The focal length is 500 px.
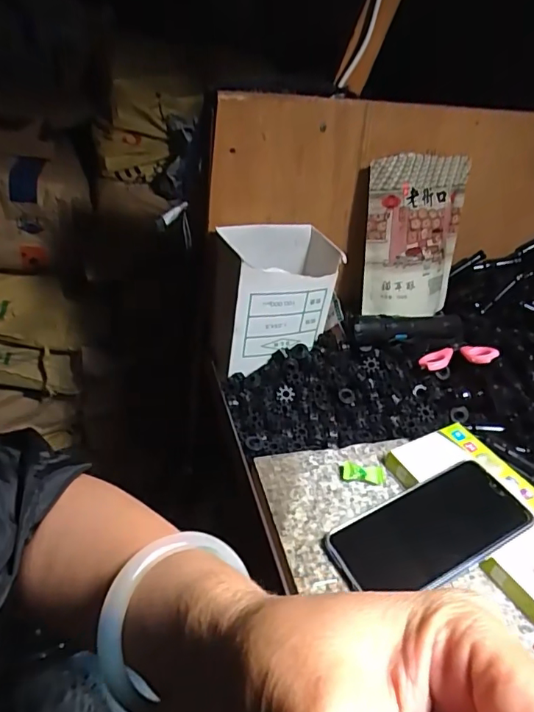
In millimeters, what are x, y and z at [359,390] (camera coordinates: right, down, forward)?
(106, 39, 578)

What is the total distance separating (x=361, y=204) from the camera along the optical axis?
603 millimetres

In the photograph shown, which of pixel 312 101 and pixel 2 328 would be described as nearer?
pixel 312 101

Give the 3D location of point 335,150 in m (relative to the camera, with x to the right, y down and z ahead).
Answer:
(0.075, -0.227, 0.557)

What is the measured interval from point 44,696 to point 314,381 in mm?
377

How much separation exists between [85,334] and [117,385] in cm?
15.7

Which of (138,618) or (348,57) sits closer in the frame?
(138,618)

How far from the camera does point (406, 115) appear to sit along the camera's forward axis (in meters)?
0.564

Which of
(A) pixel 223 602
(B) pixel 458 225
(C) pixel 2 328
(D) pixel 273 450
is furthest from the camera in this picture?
(C) pixel 2 328

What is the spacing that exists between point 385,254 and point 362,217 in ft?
0.178

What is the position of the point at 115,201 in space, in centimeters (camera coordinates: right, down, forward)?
(-30.6, -31.1, 101.8)

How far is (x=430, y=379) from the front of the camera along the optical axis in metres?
0.582

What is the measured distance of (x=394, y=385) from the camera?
1.872 feet

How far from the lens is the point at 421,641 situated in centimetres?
12.8

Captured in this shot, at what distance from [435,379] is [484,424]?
76 millimetres

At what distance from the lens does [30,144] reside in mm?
941

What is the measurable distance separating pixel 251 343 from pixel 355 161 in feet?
0.786

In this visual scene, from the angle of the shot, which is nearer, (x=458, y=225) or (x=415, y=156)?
(x=415, y=156)

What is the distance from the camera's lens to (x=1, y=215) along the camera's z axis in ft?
2.934

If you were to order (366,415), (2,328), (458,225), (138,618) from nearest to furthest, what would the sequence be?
(138,618) < (366,415) < (458,225) < (2,328)

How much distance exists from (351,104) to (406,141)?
87mm

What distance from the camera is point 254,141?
51.6 centimetres

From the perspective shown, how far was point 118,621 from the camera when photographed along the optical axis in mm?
196
